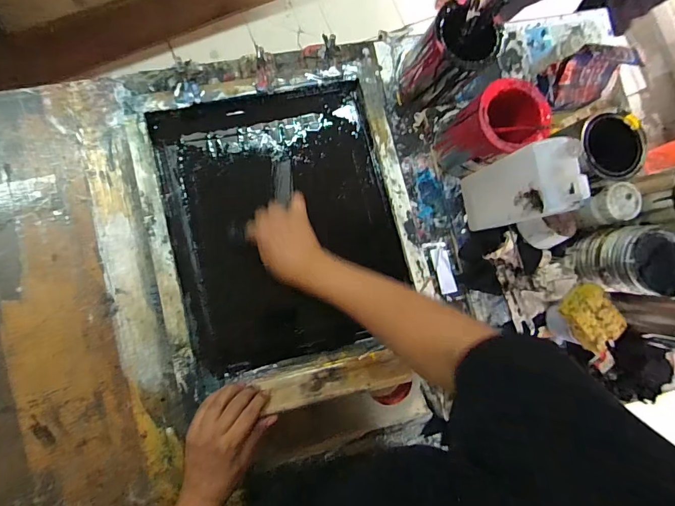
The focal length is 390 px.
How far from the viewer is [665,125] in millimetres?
2124

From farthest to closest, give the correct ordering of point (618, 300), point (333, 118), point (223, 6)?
point (223, 6) → point (618, 300) → point (333, 118)

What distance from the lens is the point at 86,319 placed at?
590 millimetres

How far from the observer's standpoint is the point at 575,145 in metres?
0.509

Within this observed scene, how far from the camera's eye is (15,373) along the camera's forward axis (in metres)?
0.564

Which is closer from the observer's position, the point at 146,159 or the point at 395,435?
the point at 146,159

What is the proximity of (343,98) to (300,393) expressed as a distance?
489 mm

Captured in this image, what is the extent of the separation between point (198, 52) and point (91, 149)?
1.065m

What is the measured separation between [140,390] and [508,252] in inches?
25.56

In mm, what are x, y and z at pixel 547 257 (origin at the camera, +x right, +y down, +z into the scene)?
(353, 7, 696)

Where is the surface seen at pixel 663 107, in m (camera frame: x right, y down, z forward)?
(1.618, -0.726, 2.097)

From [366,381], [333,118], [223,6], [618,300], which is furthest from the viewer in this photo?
[223,6]

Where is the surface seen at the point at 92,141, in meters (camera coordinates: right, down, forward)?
(-0.399, -0.181, 0.610)

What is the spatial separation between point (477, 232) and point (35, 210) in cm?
73.0

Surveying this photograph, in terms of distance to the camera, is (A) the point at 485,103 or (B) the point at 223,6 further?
(B) the point at 223,6

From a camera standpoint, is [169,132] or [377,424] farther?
[377,424]

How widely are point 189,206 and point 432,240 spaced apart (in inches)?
16.65

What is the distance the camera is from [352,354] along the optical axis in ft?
1.946

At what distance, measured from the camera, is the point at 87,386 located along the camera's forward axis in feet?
1.912

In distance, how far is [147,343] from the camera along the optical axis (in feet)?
1.981

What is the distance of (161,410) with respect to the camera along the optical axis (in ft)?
1.993

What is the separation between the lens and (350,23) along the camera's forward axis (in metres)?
1.649

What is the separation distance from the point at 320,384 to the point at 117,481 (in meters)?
0.356
